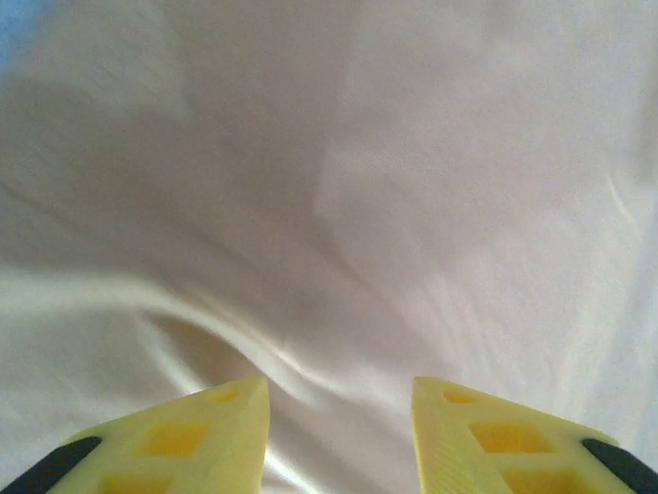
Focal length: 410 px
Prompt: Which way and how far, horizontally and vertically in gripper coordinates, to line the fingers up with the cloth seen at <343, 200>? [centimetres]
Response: right by 0.1 centimeters, then up by 3.9 centimeters

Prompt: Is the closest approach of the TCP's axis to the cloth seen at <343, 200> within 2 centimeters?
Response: no

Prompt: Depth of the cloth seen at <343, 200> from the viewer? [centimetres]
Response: 10.1 centimeters

